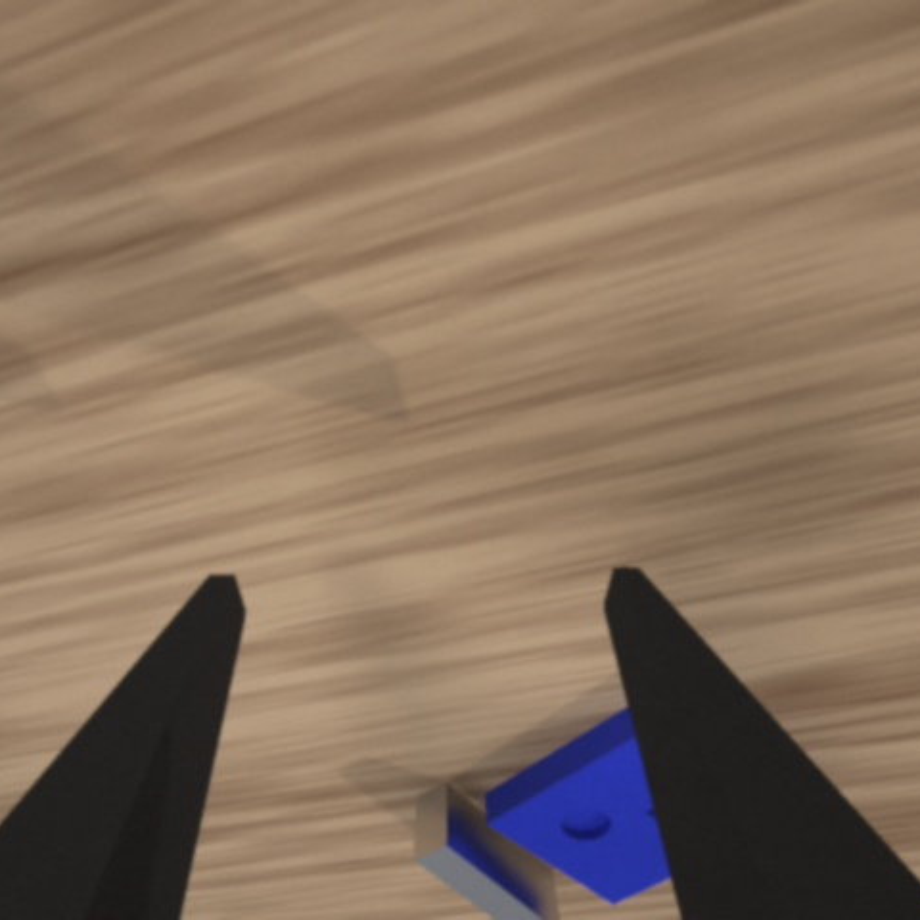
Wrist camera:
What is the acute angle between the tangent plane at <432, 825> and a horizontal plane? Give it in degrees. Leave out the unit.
90

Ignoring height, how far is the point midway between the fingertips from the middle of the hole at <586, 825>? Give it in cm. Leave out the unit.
14

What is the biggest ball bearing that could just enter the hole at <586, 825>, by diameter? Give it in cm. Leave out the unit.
2

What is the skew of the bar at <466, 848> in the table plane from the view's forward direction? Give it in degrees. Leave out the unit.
36

